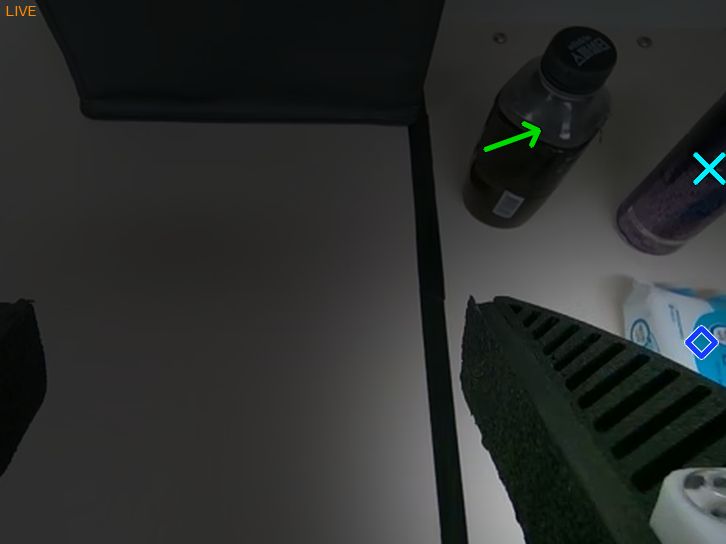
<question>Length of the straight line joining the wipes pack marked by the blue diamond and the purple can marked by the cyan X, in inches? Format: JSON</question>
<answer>{"answer_in": 4.7}</answer>
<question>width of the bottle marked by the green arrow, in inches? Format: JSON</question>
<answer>{"answer_in": 2.7}</answer>
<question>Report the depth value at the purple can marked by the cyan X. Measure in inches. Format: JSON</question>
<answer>{"answer_in": 15.9}</answer>
